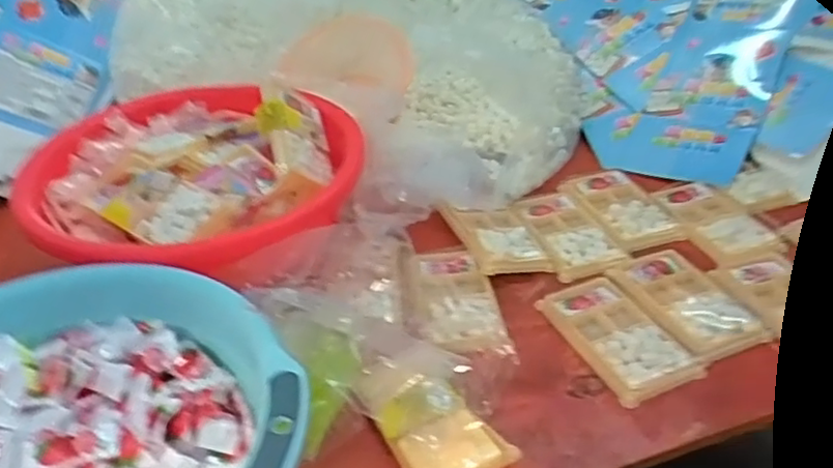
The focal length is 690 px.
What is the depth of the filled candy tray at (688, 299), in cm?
63.7
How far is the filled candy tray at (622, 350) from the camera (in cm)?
60.9
